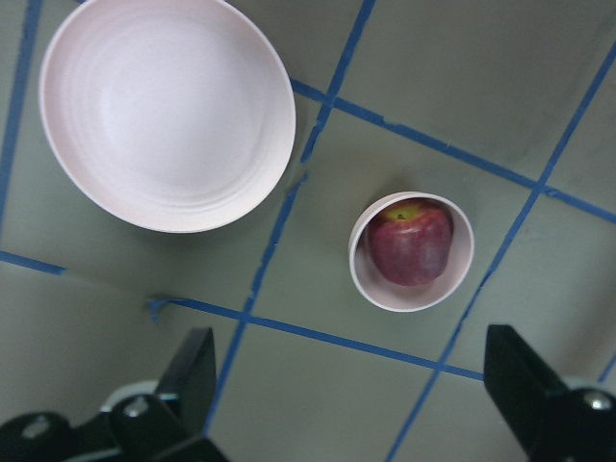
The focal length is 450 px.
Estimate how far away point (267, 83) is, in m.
0.376
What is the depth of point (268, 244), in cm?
44.7
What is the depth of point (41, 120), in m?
0.351
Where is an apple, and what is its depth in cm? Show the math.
Location: (409, 238)
Edges: (410, 198), (410, 285)
Apparent size = 285 − 198 = 87 px
Real size ≈ 8.1 cm
Distance from the camera = focal length × real size ÷ apparent size = 450 × 8.1 ÷ 87 = 41.9 cm
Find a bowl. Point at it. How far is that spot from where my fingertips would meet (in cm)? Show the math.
Where the fingertips would meet: pixel (348, 338), depth ≈ 15.9 cm
Bowl: pixel (395, 297), depth ≈ 44.5 cm
Ahead = object depth − fingertip depth = 44.5 − 15.9 = 28.6 cm
Right of the fingertips ≈ 6.7 cm
Down from the fingertips ≈ 2.9 cm
Straight-line distance = √(ahead² + right² + down²) = √(28.6² + 6.7² + 2.9²) = 29.5 cm
